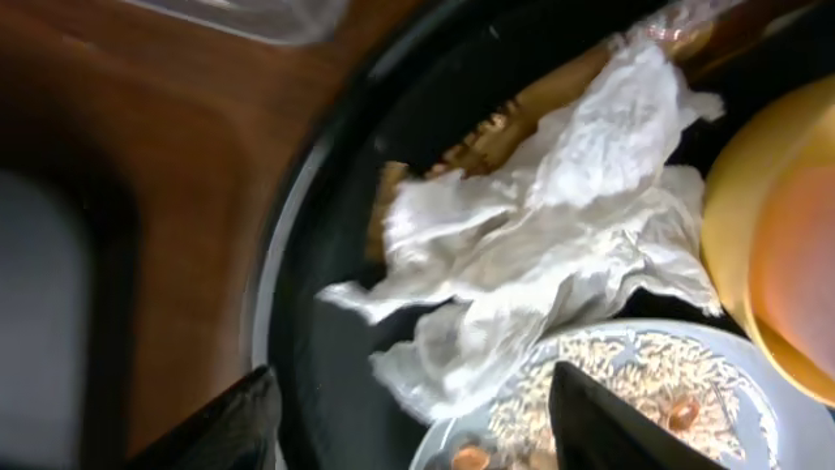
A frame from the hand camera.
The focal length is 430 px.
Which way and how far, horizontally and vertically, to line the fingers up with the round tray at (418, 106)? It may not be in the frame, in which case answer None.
Right: 0.0 centimetres, up: 4.6 centimetres.
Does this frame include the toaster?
No.
